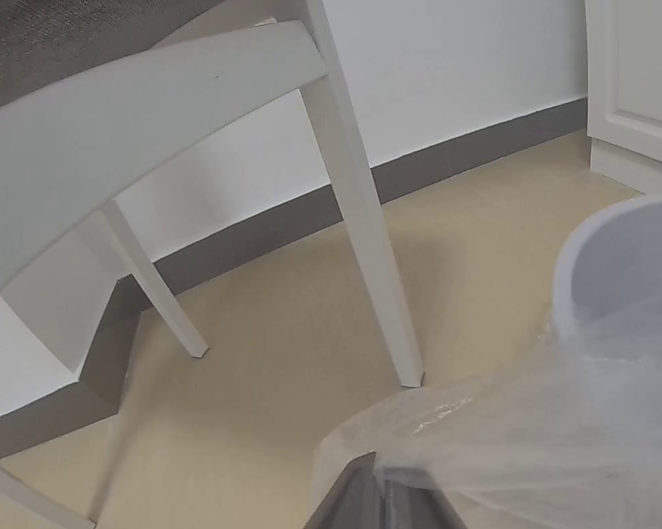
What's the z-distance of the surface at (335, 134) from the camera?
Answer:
0.236 m
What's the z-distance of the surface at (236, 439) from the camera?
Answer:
0.423 m
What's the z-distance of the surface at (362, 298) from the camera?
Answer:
0.566 m
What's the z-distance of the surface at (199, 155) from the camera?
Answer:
0.653 m
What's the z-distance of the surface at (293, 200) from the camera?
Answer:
0.743 m
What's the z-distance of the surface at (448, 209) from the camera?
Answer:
0.701 m
